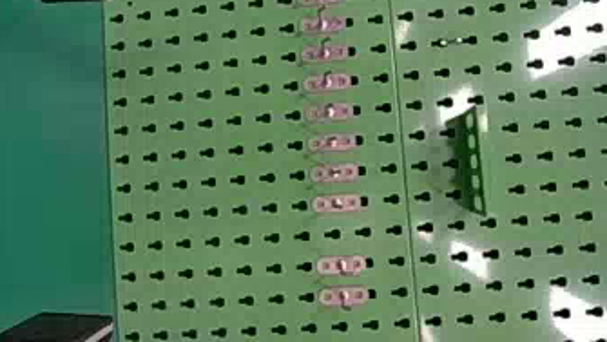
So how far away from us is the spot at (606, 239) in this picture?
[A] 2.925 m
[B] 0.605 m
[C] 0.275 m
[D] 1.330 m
[B]
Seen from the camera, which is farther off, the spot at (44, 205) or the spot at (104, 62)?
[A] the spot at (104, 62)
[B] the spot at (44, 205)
[A]
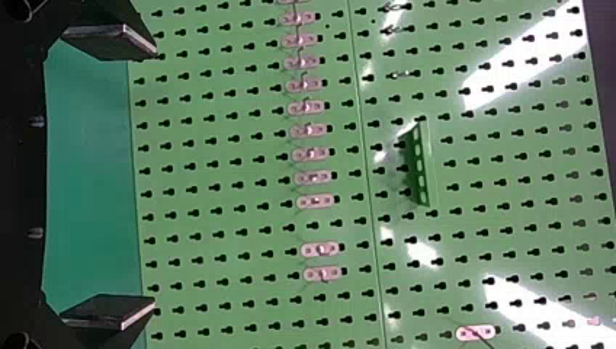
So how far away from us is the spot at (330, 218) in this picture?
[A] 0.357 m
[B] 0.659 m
[B]
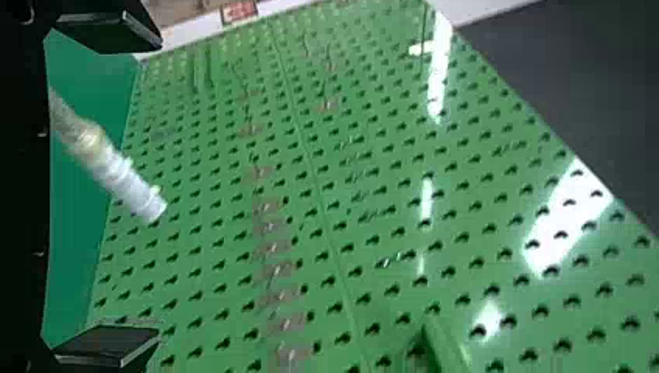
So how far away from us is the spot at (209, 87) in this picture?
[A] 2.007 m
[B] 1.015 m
[B]
